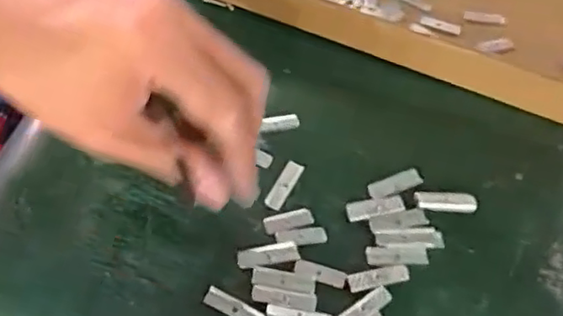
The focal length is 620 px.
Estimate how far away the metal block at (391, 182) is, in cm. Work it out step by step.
Edge pixels: (367, 194), (421, 175)
Actual size ≈ 3.0 cm
Size in the image = √((421 - 367)² + (194 - 175)²) = 57 px
Depth = focal length · actual size / size in the image = 620 · 3.0 / 57 = 32.6 cm
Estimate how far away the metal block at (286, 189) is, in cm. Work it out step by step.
Edge pixels: (298, 163), (269, 210)
Actual size ≈ 2.9 cm
Size in the image = √((298 - 269)² + (210 - 163)²) = 55 px
Depth = focal length · actual size / size in the image = 620 · 2.9 / 55 = 32.7 cm
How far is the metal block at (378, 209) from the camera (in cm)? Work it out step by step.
Edge pixels: (345, 214), (404, 202)
Actual size ≈ 3.1 cm
Size in the image = √((404 - 345)² + (214 - 202)²) = 60 px
Depth = focal length · actual size / size in the image = 620 · 3.1 / 60 = 32.0 cm
